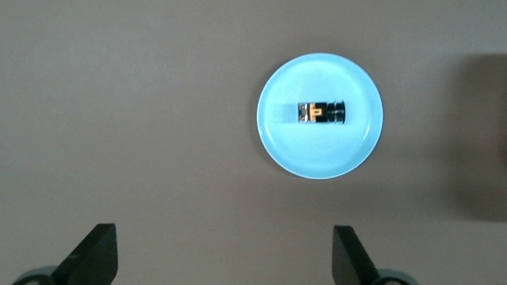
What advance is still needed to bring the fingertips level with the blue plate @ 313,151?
39.3 cm
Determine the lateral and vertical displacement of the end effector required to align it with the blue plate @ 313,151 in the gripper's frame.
10.9 cm to the right and 3.9 cm down
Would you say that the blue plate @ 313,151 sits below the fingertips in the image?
no
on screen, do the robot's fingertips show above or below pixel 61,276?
above
